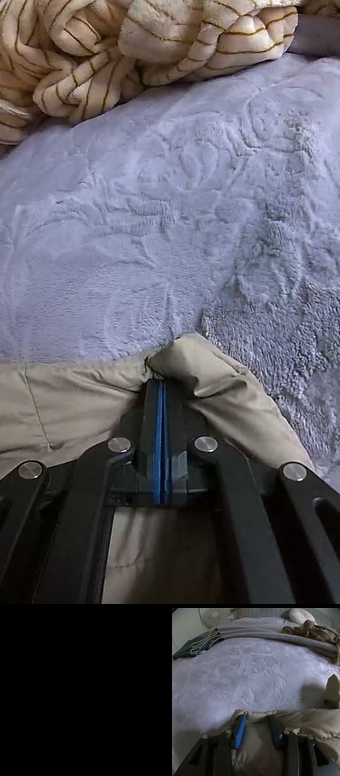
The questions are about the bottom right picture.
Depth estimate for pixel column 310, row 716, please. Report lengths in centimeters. 8.9 cm.
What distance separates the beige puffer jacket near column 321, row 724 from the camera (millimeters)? 74 mm.
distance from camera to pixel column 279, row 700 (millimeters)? 117 mm.
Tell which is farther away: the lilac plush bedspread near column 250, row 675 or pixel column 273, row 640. Pixel column 273, row 640.
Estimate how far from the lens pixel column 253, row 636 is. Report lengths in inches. 11.0 in.
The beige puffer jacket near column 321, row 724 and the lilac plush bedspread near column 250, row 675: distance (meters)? 0.143 m.
